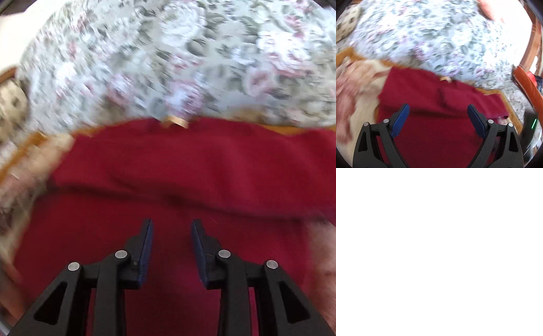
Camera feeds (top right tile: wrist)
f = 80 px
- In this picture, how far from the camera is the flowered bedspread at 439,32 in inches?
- 11.9 inches
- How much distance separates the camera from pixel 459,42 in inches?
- 13.1 inches
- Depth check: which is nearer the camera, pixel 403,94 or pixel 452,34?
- pixel 403,94
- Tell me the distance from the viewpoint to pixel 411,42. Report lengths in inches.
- 11.3 inches
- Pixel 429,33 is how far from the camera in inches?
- 11.6 inches
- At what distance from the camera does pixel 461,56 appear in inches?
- 13.7 inches
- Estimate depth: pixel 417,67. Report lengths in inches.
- 13.0 inches
